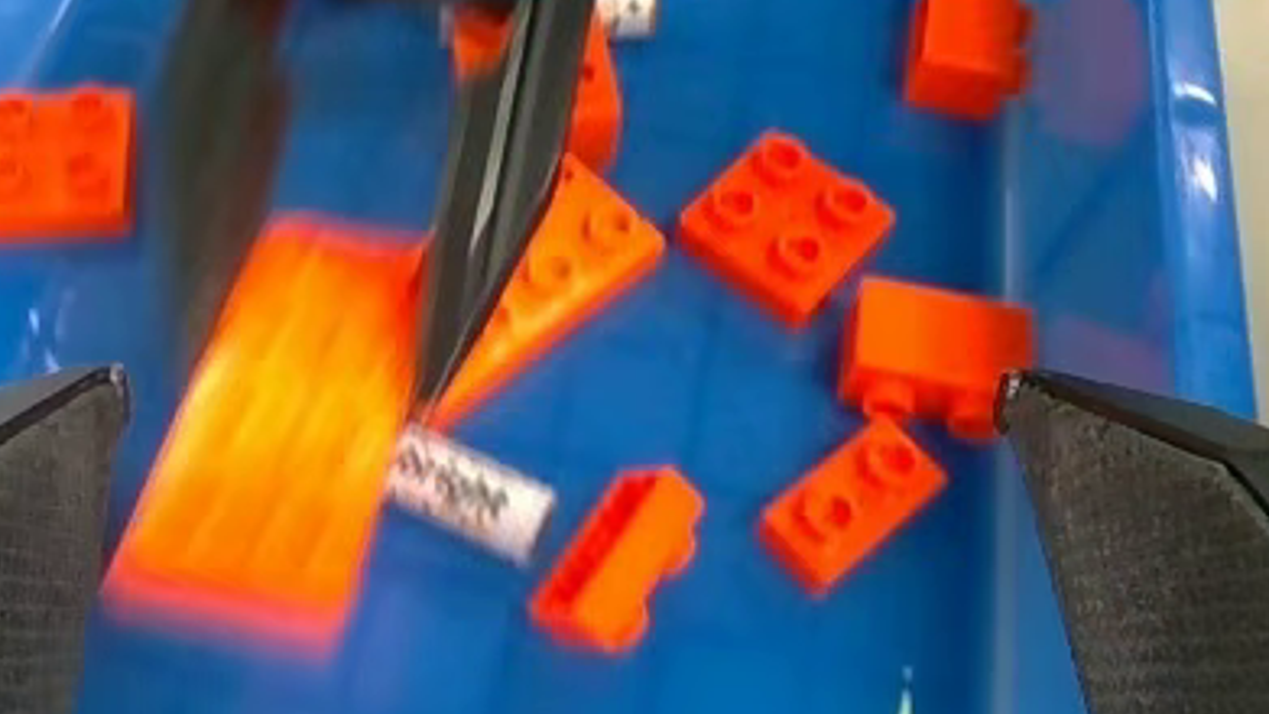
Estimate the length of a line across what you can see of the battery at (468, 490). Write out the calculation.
True size ≈ 1.4 cm
Endpoints: (448, 531), (486, 456)
Size in the image = √((486 - 448)² + (531 - 456)²) = 84 px
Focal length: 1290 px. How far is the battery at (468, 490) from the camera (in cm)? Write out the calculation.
Depth = focal length · true size / size in the image = 1290 · 1.4 / 84 = 21.5 cm
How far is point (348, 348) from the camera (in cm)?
18.4
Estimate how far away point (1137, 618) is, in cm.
8.4
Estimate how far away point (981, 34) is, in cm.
25.8
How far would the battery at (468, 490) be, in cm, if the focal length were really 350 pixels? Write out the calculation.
Depth = focal length · true size / size in the image = 350 · 1.4 / 84 = 5.8 cm
